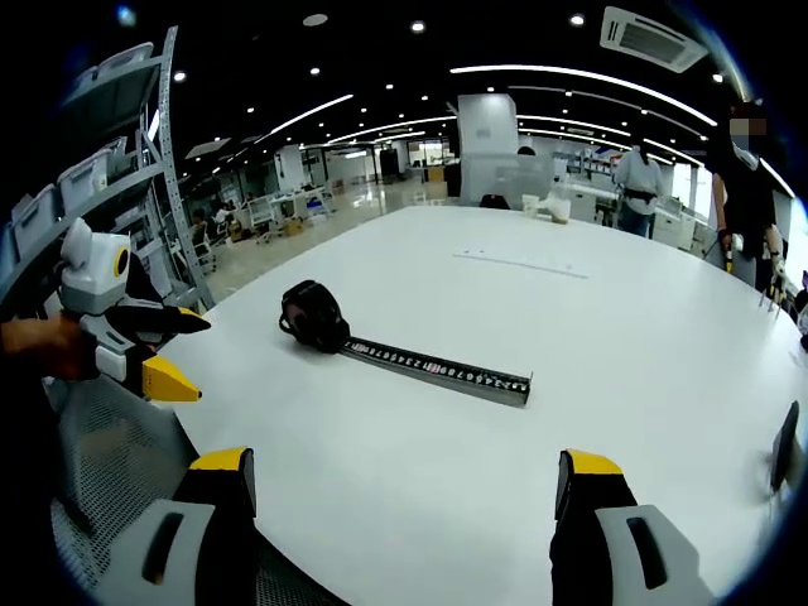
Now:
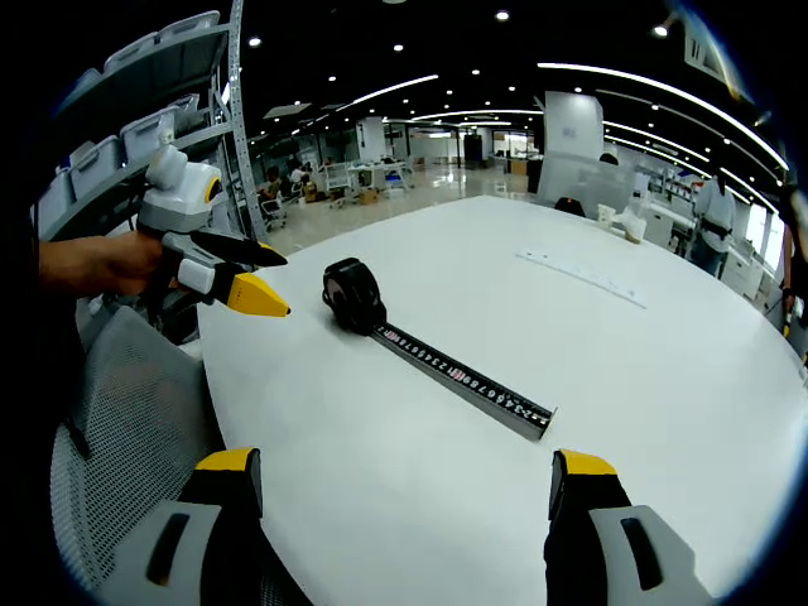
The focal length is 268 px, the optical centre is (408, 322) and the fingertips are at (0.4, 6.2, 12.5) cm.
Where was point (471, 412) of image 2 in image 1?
[454, 397]
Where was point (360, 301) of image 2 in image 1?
[323, 319]
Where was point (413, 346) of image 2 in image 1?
[384, 352]
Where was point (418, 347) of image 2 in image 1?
[389, 352]
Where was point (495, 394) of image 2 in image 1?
[473, 376]
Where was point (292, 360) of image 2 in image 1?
[264, 389]
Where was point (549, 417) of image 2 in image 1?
[528, 382]
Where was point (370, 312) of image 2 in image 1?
[334, 329]
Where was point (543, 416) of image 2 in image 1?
[522, 384]
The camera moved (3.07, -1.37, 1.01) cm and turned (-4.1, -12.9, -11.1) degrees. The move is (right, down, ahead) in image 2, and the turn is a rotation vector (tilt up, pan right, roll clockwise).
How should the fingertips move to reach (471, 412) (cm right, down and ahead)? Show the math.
Match in image 1: (454, 397)
Lens distortion: small
Without the rotation = (454, 397) rotated by (4.1, 12.9, 11.1) degrees = (503, 394)
Disparity in x = 503 - 471 = 32 px
Pixels from centre = 503 - 408 = 95 px
Depth = (focal length * move right - pixels from centre * move ahead) / disparity = (268 * 3.07 - 95 * 1.01) / 32 = (822.76 - 95.95) / 32 = 726.81 / 32 = 22.7 cm
Right of the camera: about 5.7 cm
Down from the camera: about 8.1 cm
Offset = (right, down, depth) - fingertips = (5.7, 8.1, 22.7) - (0.4, 6.2, 12.5) = (5.3, 1.9, 10.2) cm
Would the fingertips close on that exact spot? no
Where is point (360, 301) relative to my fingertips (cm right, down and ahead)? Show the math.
Match in image 1: (323, 319)
Lens distortion: too large to triangulate
Estimated depth: about 31.6 cm
Right of the camera = (x - centre x) * depth / focal length = (360 - 408) * 31.6 / 268 = -5.7 cm
Down from the camera = (y - centre y) * depth / focal length = (301 - 322) * 31.6 / 268 = -2.5 cm
Offset = (right, down, depth) - fingertips = (-5.7, -2.5, 31.6) - (0.4, 6.2, 12.5) = (-6.1, -8.7, 19.1) cm
Would the fingertips close on that exact spot? no
